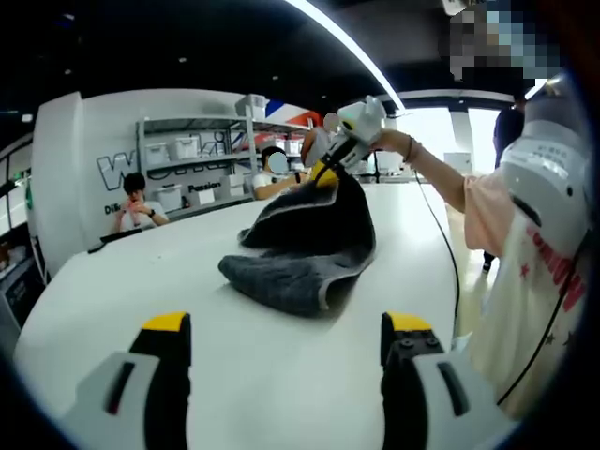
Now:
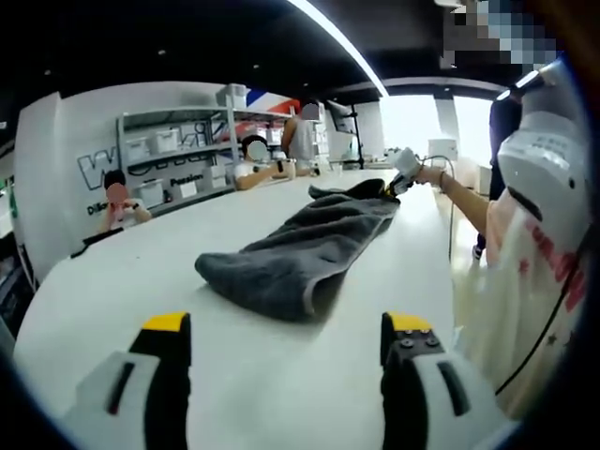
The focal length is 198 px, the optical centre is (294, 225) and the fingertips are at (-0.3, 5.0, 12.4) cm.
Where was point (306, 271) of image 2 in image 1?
[321, 273]
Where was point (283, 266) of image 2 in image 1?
[301, 268]
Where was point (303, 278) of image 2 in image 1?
[318, 279]
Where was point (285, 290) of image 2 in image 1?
[302, 288]
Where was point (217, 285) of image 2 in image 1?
[239, 284]
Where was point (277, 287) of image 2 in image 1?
[295, 286]
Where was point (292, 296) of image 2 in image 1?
[308, 294]
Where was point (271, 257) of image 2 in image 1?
[290, 260]
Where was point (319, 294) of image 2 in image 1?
[333, 294]
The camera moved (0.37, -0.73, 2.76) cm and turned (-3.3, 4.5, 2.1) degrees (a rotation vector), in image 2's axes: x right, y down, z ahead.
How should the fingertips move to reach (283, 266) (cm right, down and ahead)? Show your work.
Match in image 1: (301, 268)
Lens distortion: small
With the camera's turn undone = (301, 268) rotated by (3.3, -4.5, -2.1) degrees = (287, 256)
Parallax in y = 256 − 266 = -10 px
Pixels from centre = 256 − 225 = 31 px
Depth = (focal length × move down − pixels from centre × move ahead) / parallax = (198 × (-0.73) − 31 × 2.76) / (-10) = (-144.54 − 85.56) / (-10) = -230.1 / (-10) = 23.0 cm
Right of the camera = (x − centre x) × depth / focal length = (283 − 294) × 23.0 / 198 = -1.3 cm
Down from the camera = (y − centre y) × depth / focal length = (266 − 225) × 23.0 / 198 = 4.8 cm
From the fingertips = (right, down, depth) − fingertips = (-1.3, 4.8, 23.0) − (-0.3, 5.0, 12.4) = (-1.0, -0.2, 10.6) cm
Would the fingertips close on that exact spot? no
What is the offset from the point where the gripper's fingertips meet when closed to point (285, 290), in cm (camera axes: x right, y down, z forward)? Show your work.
Match in image 1: (302, 288)
Lens distortion: small
With the camera's turn undone = (302, 288) rotated by (3.3, -4.5, -2.1) degrees = (288, 276)
Parallax in y = 276 − 290 = -14 px
Pixels from centre = 276 − 225 = 51 px
Depth = (focal length × move down − pixels from centre × move ahead) / parallax = (198 × (-0.73) − 51 × 2.76) / (-14) = (-144.54 − 140.76) / (-14) = -285.3 / (-14) = 20.4 cm
Right of the camera ≈ -1.0 cm
Down from the camera ≈ 6.9 cm
From the fingertips = (right, down, depth) − fingertips = (-1.0, 6.9, 20.4) − (-0.3, 5.0, 12.4) = (-0.7, 1.9, 8.0) cm
Would the fingertips close on that exact spot? no
